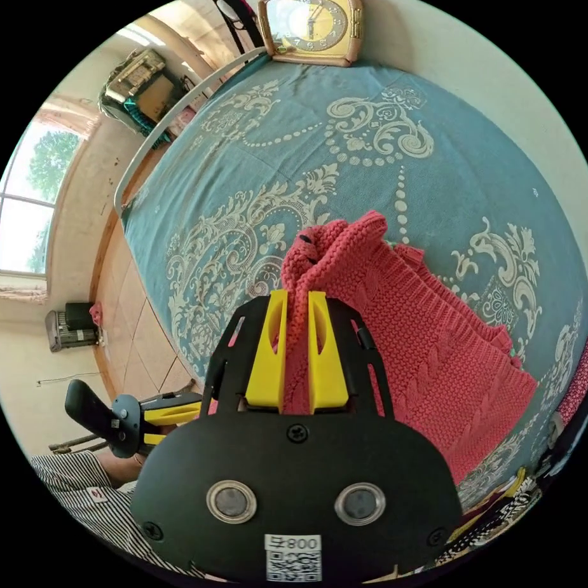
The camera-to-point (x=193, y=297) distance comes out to thirteen inches.
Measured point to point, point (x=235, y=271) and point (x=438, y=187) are fourteen inches apart.
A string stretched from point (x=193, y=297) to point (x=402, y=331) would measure fourteen inches.
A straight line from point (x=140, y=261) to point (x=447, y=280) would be twenty-seven inches long.
